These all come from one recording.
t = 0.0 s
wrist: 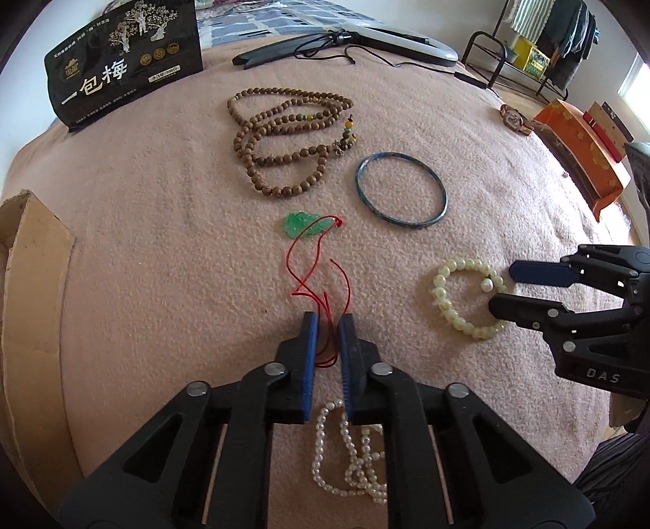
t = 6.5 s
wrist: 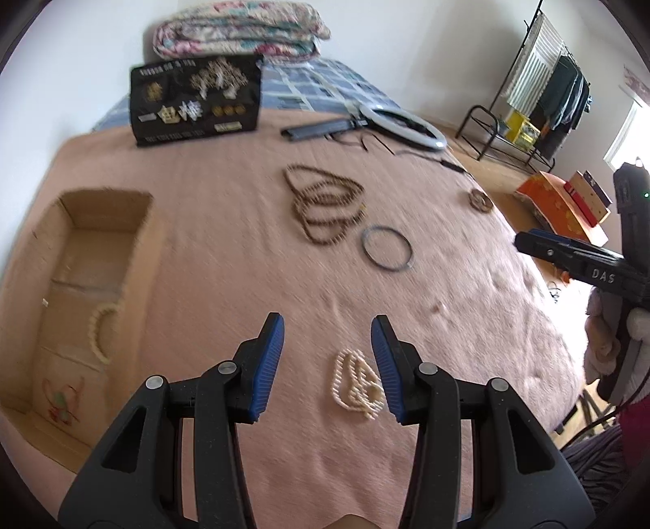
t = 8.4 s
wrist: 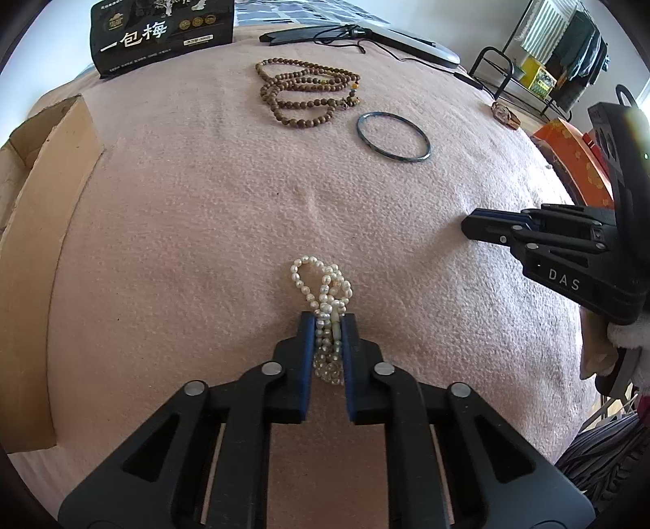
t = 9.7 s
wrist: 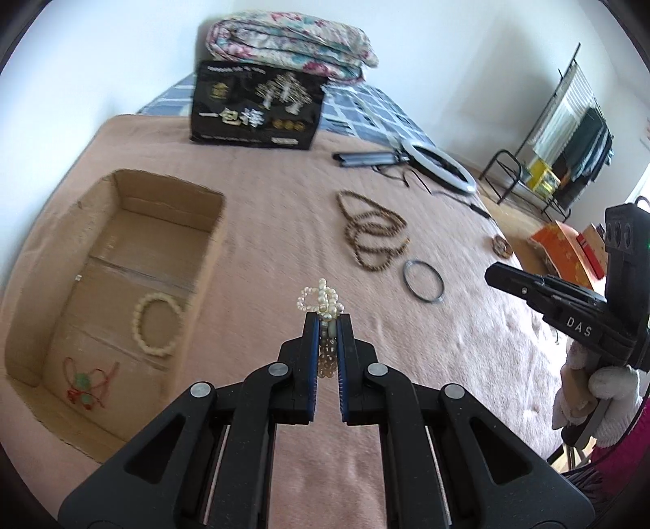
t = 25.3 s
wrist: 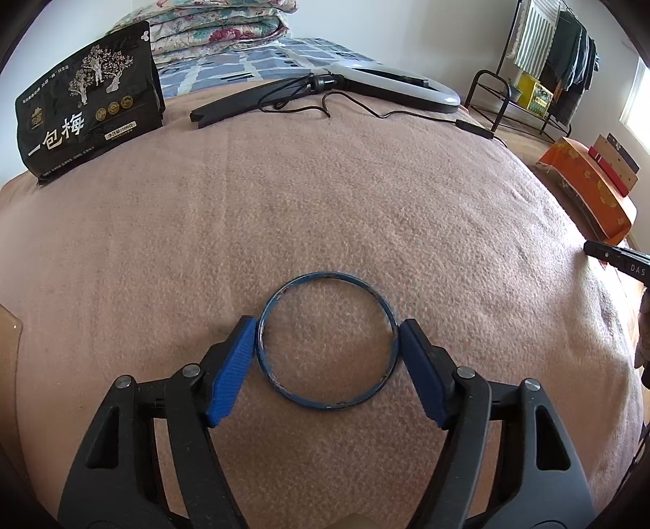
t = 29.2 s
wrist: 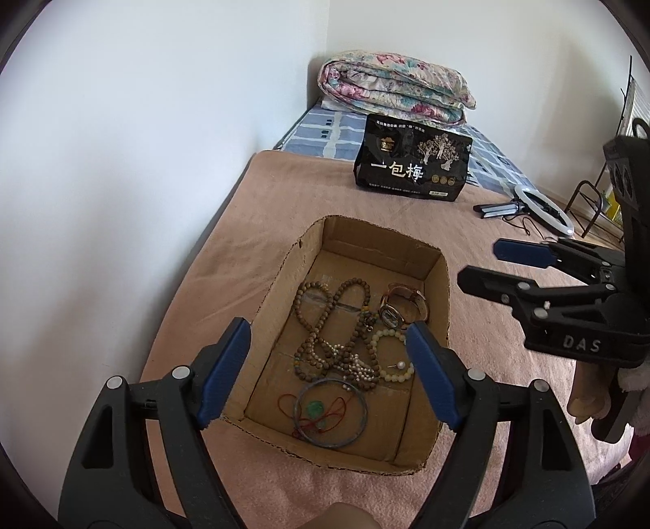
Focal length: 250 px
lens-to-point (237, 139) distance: 43.5 cm
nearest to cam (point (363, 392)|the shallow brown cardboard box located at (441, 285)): point (363, 392)
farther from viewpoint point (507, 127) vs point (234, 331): point (507, 127)
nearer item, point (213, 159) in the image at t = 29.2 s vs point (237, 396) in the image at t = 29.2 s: point (237, 396) in the image at t = 29.2 s
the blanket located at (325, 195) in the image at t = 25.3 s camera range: 17.3 cm
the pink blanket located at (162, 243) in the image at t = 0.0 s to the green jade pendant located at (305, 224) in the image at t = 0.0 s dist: 9.3 cm
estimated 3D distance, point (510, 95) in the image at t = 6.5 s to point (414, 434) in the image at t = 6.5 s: 212.5 cm
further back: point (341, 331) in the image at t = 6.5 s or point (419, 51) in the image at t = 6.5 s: point (419, 51) in the image at t = 6.5 s
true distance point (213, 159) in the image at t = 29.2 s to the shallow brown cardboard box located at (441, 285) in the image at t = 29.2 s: 38.7 cm
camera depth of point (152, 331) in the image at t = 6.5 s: 18.4 cm
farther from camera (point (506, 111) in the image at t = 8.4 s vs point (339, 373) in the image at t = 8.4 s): point (506, 111) in the image at t = 8.4 s
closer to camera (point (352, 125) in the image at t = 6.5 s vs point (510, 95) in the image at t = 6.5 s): point (352, 125) in the image at t = 6.5 s
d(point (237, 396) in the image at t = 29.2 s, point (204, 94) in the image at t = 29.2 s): 39.0 cm
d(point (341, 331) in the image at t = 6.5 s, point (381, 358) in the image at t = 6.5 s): 13.6 cm
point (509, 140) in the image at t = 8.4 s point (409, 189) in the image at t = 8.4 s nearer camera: point (409, 189) in the image at t = 8.4 s
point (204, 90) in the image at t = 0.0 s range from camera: 21.8 cm
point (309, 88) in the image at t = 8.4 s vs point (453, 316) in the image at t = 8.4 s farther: point (309, 88) in the image at t = 8.4 s
